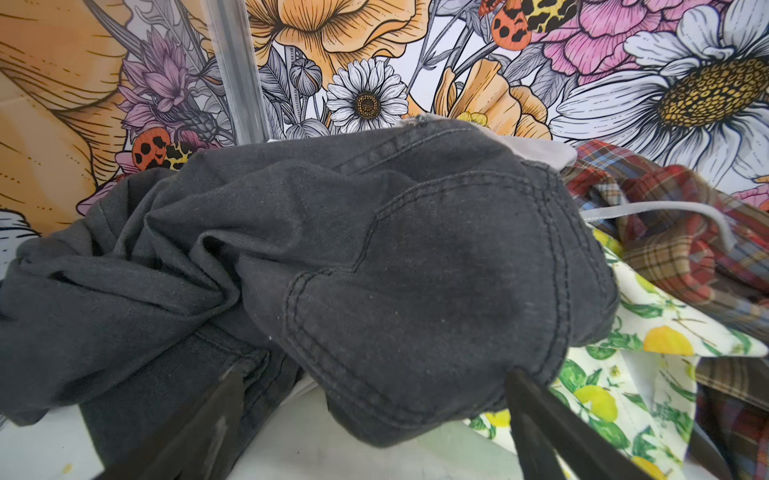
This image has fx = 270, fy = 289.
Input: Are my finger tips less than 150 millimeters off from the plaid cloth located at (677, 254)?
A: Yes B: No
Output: B
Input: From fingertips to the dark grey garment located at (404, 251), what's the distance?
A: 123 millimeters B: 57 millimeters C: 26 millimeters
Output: B
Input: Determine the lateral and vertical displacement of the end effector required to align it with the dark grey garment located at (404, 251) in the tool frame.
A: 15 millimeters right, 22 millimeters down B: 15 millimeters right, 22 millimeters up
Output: B
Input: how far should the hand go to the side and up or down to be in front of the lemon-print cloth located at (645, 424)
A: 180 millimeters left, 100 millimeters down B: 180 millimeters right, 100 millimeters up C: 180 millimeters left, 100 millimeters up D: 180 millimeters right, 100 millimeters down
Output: D
